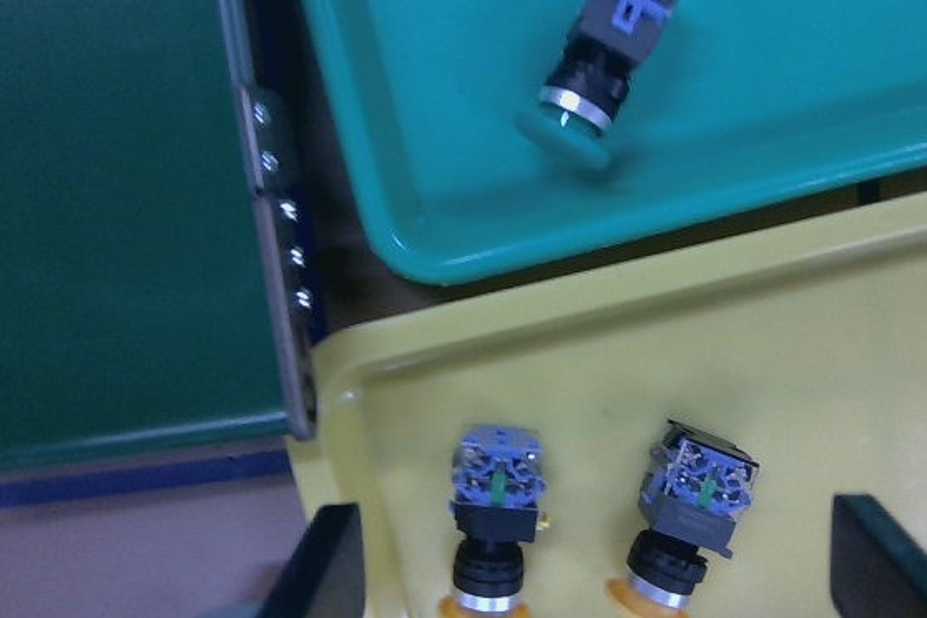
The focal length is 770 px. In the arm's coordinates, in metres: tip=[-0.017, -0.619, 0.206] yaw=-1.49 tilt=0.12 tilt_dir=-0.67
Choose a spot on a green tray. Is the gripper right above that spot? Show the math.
Green tray: pixel (866, 30)
Where the gripper would land: (535, 370)
Offset right in the picture ≈ 0.133 m
Offset up in the picture ≈ 0.135 m
Picture right, in the arm's axes = (cos(yaw), sin(yaw)) = (cos(-1.49), sin(-1.49)) = (0.081, -0.997)
Picture up, in the arm's axes = (-sin(yaw), cos(yaw)) = (0.997, 0.081)
Move = offset right · picture right + offset up · picture up = 0.133 · (0.081, -0.997) + 0.135 · (0.997, 0.081) = (0.145, -0.122) m
New position = tip + move = (-0.017, -0.619) + (0.145, -0.122) = (0.128, -0.741) m
Length of the move = √(0.145² + (-0.122)²) = 0.189 m
Lined up (within 0.02 m)? 0.189 ≥ 0.02, so no
